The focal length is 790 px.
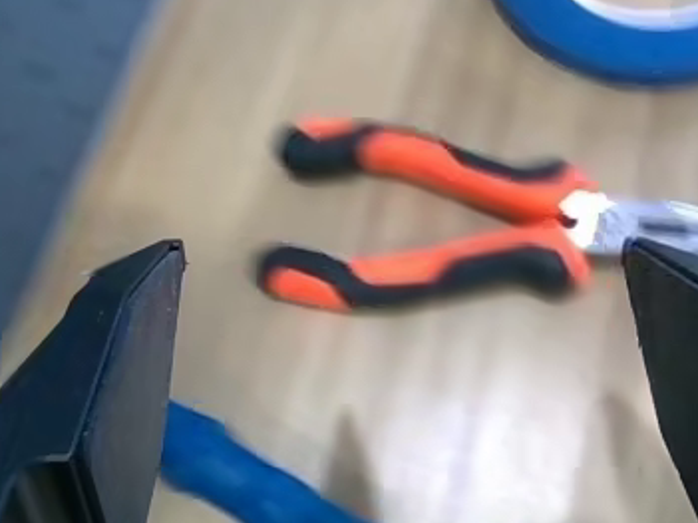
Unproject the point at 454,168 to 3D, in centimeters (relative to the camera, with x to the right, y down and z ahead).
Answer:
(3.3, -2.9, 24.7)

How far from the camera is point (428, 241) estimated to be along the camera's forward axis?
25.7 cm

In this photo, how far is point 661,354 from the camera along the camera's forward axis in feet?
0.38

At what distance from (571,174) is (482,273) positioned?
0.137ft

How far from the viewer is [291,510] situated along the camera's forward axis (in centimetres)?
21.9

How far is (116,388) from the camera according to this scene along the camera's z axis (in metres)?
0.09

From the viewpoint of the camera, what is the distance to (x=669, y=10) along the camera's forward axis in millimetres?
268

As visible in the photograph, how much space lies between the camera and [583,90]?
0.27 metres

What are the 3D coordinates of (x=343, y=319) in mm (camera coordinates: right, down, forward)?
(-2, 19, 260)

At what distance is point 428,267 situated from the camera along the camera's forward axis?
23.6 centimetres

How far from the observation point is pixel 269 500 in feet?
0.72

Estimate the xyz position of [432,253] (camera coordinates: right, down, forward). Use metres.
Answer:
(0.025, -0.002, 0.238)

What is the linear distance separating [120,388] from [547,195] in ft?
0.56

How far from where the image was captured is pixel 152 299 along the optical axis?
11.1cm
